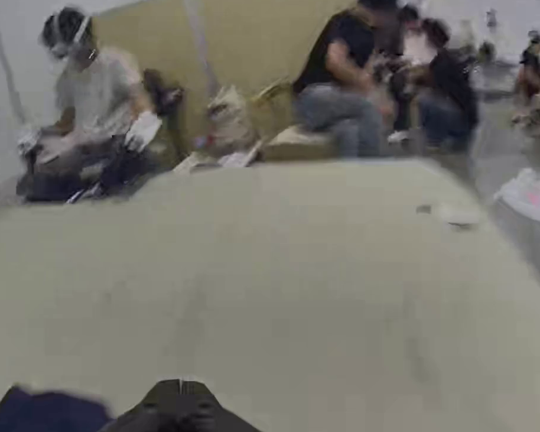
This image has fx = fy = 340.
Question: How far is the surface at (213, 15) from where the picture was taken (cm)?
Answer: 186.0cm

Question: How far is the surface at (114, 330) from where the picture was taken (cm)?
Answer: 45.9cm

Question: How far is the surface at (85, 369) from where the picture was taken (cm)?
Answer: 38.2cm

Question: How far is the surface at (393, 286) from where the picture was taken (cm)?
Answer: 52.0cm

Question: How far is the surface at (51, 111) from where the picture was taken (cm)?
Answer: 185.9cm

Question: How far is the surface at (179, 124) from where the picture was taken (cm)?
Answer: 213.8cm

